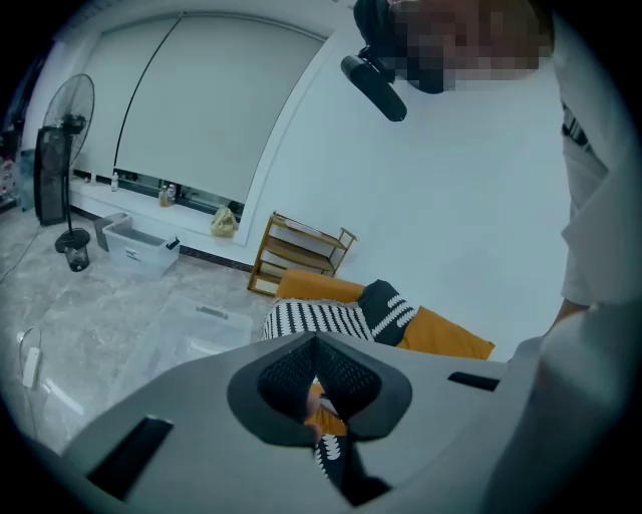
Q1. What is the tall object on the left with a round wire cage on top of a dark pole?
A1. It is a standing fan.

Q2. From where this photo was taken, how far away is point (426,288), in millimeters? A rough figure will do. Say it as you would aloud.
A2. Seven hundred twenty-nine millimetres

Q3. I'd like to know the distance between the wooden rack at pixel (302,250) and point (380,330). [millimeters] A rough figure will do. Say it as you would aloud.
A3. Nine hundred thirty-three millimetres

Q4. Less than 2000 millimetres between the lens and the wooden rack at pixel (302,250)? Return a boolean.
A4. True

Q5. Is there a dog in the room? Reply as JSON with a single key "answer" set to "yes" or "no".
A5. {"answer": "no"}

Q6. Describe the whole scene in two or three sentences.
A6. A wide-angle view shows a room with white walls, a shiny marble-look floor and a window mostly covered by pale blinds. Furniture and household items are set along the walls, including an orange seat with patterned textiles, a small shelf unit, a plastic tub and a fan. A pale grey device with dark jaws fills the bottom of the view, and part of a person in light clothing, with a pixelated face, is at the upper right.

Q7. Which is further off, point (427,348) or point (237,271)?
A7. Point (237,271)

